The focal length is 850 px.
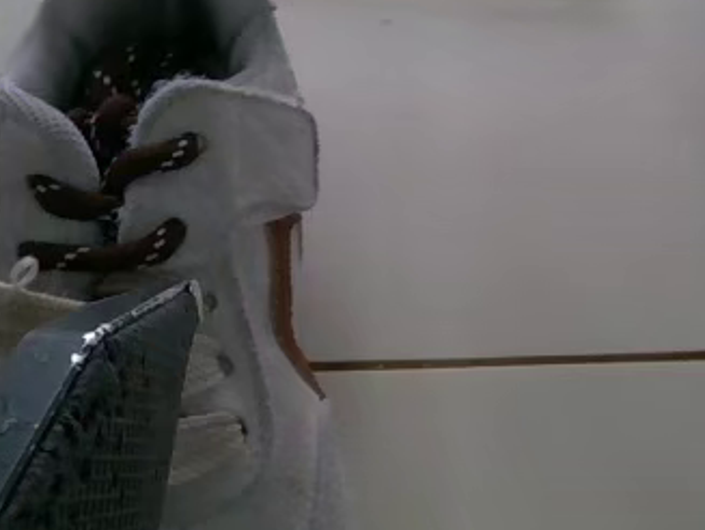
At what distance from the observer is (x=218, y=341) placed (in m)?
0.149

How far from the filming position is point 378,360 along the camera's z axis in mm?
199

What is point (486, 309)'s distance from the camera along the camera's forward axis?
0.207m

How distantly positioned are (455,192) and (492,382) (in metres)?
0.053

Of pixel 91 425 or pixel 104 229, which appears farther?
pixel 104 229

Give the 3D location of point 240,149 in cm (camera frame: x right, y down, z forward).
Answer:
(-1.9, -2.0, 14.8)

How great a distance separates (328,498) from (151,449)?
0.094 m

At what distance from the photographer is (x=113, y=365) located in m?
0.080

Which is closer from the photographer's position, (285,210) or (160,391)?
(160,391)

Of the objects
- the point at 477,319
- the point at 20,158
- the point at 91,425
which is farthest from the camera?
the point at 477,319

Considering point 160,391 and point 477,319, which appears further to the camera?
point 477,319

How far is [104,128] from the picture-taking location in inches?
6.29

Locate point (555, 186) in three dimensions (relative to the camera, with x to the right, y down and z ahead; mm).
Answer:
(55, -21, 225)

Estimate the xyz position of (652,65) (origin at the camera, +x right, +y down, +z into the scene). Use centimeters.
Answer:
(9.0, -6.0, 24.8)

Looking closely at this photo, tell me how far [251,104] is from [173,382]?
0.211ft

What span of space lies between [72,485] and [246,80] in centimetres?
10.1

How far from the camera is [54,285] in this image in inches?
5.81

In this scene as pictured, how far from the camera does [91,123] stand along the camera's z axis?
0.528 feet

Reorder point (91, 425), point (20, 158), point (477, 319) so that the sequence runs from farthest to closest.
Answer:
point (477, 319) > point (20, 158) > point (91, 425)

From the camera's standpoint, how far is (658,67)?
0.247 metres

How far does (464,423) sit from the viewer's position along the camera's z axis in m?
0.192

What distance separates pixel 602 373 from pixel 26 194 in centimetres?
13.0

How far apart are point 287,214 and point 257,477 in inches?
1.85
